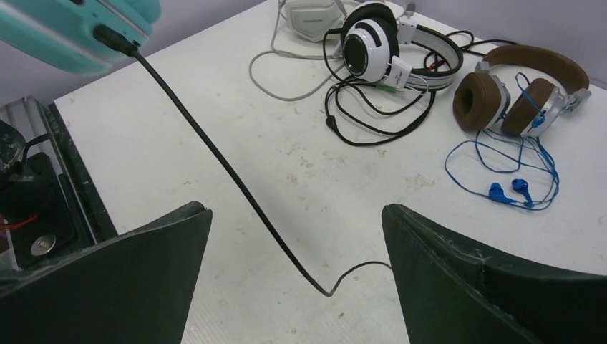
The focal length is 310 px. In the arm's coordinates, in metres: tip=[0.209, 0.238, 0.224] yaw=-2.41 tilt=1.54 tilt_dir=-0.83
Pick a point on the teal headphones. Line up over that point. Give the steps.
Teal headphones: at (47, 26)
Going straight down, the gripper lands at: (317, 319)
Error right in the image: about -0.091 m
Error up in the image: about 0.043 m
Image right, in the arm's axes = (cos(yaw), sin(yaw)) = (cos(-2.41), sin(-2.41)) = (-0.744, -0.668)
Image up, in the arm's axes = (-sin(yaw), cos(yaw)) = (0.668, -0.744)
Move = error right * image right + error up * image up = -0.091 * (-0.744, -0.668) + 0.043 * (0.668, -0.744) = (0.096, 0.029) m
Goal = tip + move = (0.209, 0.238) + (0.096, 0.029) = (0.305, 0.267) m
Length of the move = sqrt(0.096^2 + 0.029^2) = 0.100 m
Already lined up (within 0.02 m)? 0.100 >= 0.02, so no
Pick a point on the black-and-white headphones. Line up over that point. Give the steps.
Black-and-white headphones: at (374, 34)
Going straight down, the gripper lands at: (317, 319)
Error right in the image: about 0.102 m
Error up in the image: about 0.374 m
Image right, in the arm's axes = (cos(yaw), sin(yaw)) = (cos(-2.41), sin(-2.41)) = (-0.744, -0.668)
Image up, in the arm's axes = (-sin(yaw), cos(yaw)) = (0.668, -0.744)
Move = error right * image right + error up * image up = 0.102 * (-0.744, -0.668) + 0.374 * (0.668, -0.744) = (0.174, -0.346) m
Goal = tip + move = (0.209, 0.238) + (0.174, -0.346) = (0.383, -0.108) m
Length of the move = sqrt(0.174^2 + (-0.346)^2) = 0.387 m
Already lined up (within 0.02 m)? 0.387 >= 0.02, so no
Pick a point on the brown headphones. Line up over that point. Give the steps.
Brown headphones: at (481, 100)
Going straight down, the gripper lands at: (317, 319)
Error right in the image: about 0.232 m
Error up in the image: about 0.253 m
Image right, in the arm's axes = (cos(yaw), sin(yaw)) = (cos(-2.41), sin(-2.41)) = (-0.744, -0.668)
Image up, in the arm's axes = (-sin(yaw), cos(yaw)) = (0.668, -0.744)
Move = error right * image right + error up * image up = 0.232 * (-0.744, -0.668) + 0.253 * (0.668, -0.744) = (-0.004, -0.343) m
Goal = tip + move = (0.209, 0.238) + (-0.004, -0.343) = (0.205, -0.105) m
Length of the move = sqrt((-0.004)^2 + (-0.343)^2) = 0.343 m
Already lined up (within 0.02 m)? 0.343 >= 0.02, so no
